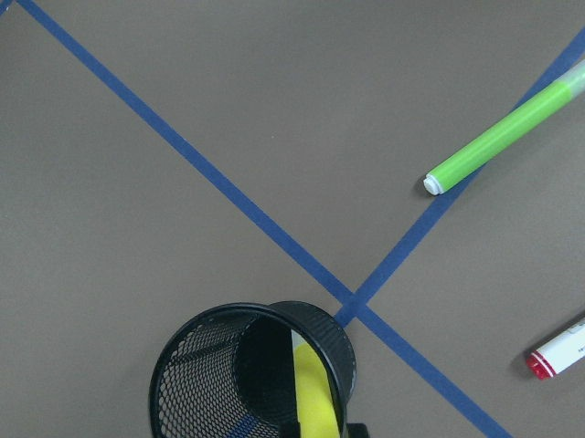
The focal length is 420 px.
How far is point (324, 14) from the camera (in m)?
0.305
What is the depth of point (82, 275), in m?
0.321
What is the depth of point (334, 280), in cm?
27.7
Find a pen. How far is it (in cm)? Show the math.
Location: (568, 87)
Endpoints: (501, 120), (516, 139)
Size in pixels = √((516 − 501)² + (139 − 120)²) = 24 px
Physical size ≈ 1.5 cm
Distance from the camera = focal length × physical size ÷ size in pixels = 420 × 1.5 ÷ 24 = 26.2 cm
